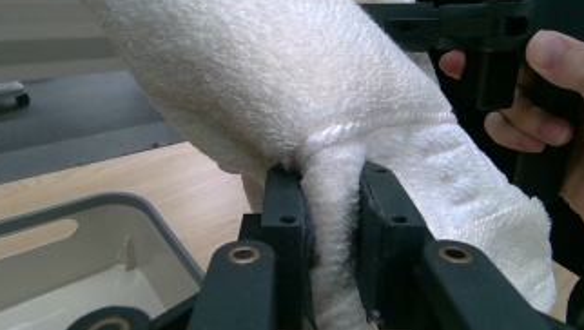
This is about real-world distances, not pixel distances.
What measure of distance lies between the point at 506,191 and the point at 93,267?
0.36 m

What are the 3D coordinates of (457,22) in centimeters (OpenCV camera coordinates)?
(7.7, -6.6, 18.4)

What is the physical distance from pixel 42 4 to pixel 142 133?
1.989ft

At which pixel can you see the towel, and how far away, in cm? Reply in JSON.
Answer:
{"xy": [338, 135], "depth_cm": 10.0}

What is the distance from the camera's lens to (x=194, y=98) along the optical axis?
103mm

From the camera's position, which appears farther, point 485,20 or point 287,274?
point 485,20

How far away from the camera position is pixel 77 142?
151.8 cm

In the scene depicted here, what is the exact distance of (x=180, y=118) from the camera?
0.12 m

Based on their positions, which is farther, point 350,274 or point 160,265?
point 160,265

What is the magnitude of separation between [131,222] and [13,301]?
0.12 metres

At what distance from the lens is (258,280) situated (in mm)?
63

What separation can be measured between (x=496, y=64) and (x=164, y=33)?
15.7 cm

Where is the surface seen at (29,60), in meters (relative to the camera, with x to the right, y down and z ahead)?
(-0.830, -0.330, 1.231)

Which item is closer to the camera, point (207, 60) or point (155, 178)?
point (207, 60)

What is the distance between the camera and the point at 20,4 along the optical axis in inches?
44.99

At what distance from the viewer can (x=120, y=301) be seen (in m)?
0.36

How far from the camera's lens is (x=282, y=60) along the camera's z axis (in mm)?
97

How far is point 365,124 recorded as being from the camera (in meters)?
0.11
